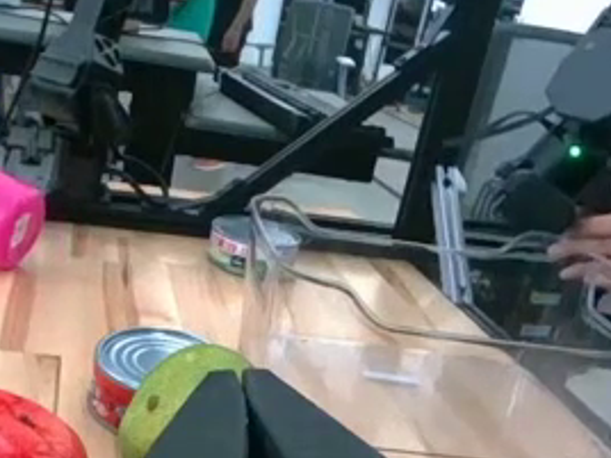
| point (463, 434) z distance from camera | 45 centimeters |
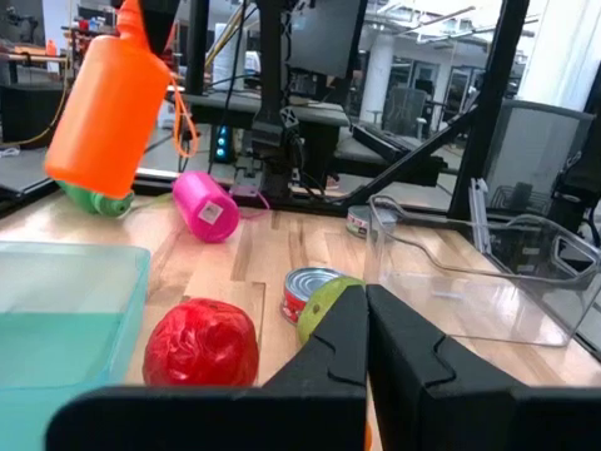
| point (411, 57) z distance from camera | 424 centimeters |
